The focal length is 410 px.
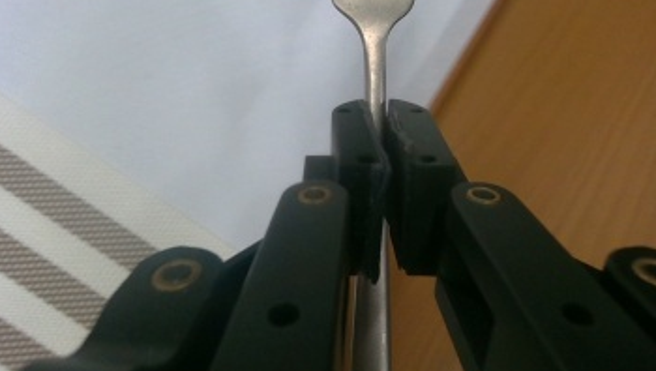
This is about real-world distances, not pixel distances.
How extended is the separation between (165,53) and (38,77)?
45 mm

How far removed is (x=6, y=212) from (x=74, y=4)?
7.9 cm

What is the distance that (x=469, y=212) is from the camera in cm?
7.1

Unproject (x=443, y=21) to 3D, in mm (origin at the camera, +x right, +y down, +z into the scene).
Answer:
(47, -67, 161)

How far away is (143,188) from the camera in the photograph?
146 millimetres

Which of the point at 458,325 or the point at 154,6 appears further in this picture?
the point at 154,6

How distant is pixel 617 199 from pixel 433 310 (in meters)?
0.085

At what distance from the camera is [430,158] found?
0.274 feet

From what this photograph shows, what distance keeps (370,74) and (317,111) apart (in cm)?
5.0

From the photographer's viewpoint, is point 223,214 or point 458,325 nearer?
point 458,325

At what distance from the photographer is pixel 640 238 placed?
15.0cm

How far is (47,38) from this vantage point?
15.1cm

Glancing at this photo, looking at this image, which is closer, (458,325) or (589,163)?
(458,325)

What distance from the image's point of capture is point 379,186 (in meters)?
0.083

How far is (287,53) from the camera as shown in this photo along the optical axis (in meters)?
0.157

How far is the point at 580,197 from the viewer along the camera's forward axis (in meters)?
0.152

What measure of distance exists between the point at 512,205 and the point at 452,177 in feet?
0.042

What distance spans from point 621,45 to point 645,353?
0.162 metres

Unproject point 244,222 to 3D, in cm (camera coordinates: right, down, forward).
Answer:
(-2.9, 1.3, 14.7)

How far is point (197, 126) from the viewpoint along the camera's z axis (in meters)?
0.150

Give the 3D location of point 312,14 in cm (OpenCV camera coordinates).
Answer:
(-0.6, -6.8, 15.9)
